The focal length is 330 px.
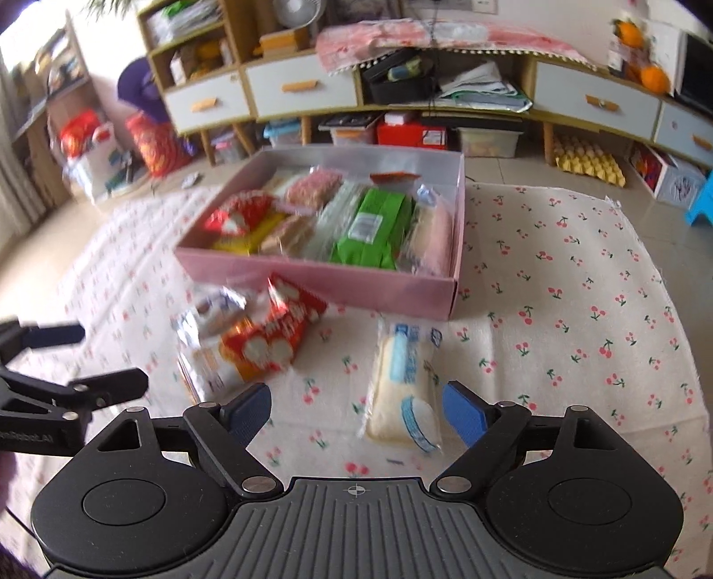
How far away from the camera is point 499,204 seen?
331 mm

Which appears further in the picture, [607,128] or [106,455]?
[607,128]

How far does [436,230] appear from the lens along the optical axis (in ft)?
0.886

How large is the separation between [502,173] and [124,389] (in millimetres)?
1084

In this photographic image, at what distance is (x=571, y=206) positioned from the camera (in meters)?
0.311

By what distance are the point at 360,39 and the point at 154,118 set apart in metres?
0.921

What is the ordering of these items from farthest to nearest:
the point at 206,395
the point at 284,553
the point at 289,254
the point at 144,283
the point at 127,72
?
the point at 127,72 → the point at 144,283 → the point at 289,254 → the point at 206,395 → the point at 284,553

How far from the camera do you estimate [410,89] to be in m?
0.829

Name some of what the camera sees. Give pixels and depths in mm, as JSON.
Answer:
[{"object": "red packet", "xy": [285, 329], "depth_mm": 235}, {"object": "cream-white packet", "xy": [403, 387], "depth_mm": 196}]

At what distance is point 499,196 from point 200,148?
1344mm

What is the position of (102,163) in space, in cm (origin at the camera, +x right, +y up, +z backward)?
(-133.8, 75.5, -123.7)

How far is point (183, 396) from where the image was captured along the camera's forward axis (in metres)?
0.229

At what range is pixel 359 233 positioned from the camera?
251 mm

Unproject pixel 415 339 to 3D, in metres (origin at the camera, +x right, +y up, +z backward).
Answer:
(0.039, -0.022, -0.223)

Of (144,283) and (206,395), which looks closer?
(206,395)

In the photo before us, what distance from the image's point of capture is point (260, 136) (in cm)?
114.9

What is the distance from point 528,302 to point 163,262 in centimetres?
38.2

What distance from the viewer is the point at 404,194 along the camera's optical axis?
0.280m
